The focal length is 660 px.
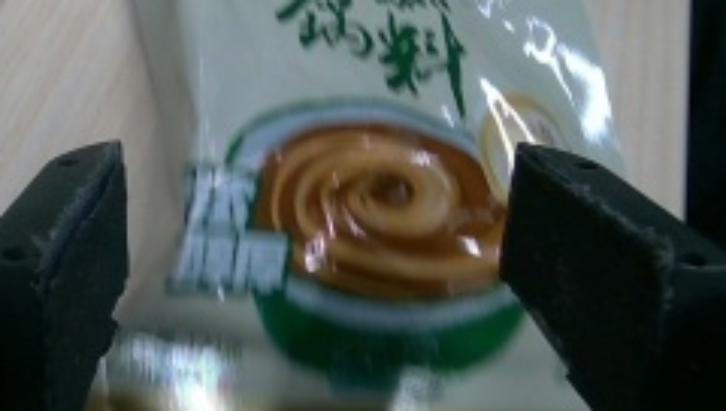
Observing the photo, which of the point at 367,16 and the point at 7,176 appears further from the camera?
the point at 367,16

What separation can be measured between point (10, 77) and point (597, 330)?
12.1cm

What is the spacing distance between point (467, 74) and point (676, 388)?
9.1cm

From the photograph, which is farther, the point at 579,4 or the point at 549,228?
the point at 579,4

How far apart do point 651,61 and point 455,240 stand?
8.8cm

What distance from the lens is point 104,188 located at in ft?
0.269

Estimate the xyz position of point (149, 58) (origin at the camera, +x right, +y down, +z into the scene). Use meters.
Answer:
(-0.048, -0.033, 0.142)

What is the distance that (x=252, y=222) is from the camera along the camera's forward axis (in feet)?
0.395

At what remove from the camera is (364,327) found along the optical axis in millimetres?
123

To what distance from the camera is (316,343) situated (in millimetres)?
121

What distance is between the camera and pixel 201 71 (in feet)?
0.403

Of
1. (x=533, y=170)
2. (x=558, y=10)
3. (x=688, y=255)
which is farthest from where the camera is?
(x=558, y=10)

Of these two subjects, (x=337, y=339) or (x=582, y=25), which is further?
(x=582, y=25)

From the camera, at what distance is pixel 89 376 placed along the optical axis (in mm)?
78

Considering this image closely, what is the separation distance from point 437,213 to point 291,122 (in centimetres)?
3.3

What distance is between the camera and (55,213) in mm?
72

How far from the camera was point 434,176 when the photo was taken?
0.440 feet

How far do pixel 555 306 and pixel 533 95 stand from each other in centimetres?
8.4

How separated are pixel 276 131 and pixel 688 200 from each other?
0.190 meters

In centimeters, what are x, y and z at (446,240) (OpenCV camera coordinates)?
(1.5, 0.6, 13.1)

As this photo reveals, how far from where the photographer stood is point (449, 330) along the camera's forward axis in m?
0.129

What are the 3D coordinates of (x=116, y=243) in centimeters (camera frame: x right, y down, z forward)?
(-3.4, 0.5, 8.7)

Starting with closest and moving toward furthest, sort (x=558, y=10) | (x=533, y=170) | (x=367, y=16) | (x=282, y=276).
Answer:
(x=533, y=170), (x=282, y=276), (x=367, y=16), (x=558, y=10)
